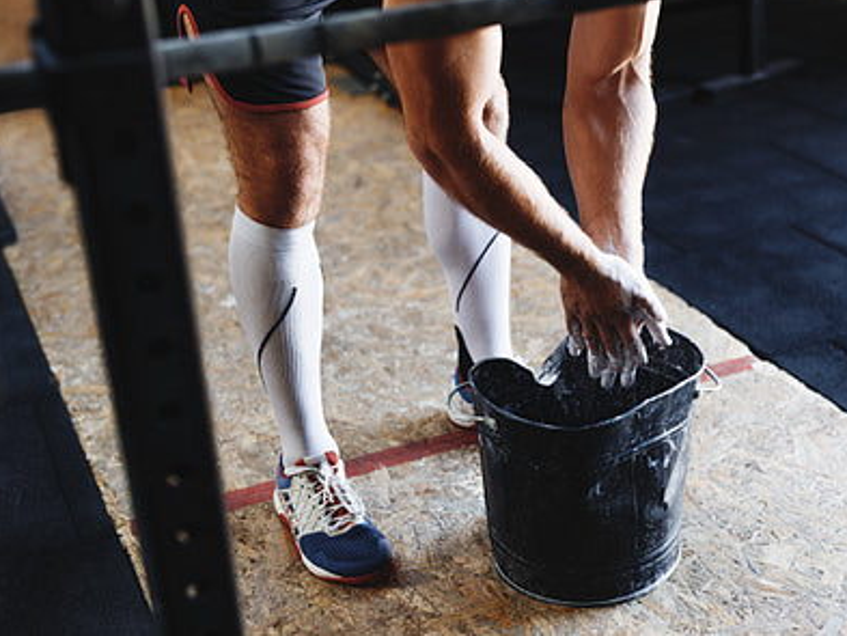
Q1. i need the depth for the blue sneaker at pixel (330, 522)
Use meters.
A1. I'd say 2.47 meters.

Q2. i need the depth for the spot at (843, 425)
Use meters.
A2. I'd say 2.75 meters.

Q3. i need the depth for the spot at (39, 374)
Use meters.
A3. I'd say 2.96 meters.

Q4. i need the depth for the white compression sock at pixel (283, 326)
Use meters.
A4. I'd say 2.44 meters.

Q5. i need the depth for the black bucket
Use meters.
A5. I'd say 2.27 meters.

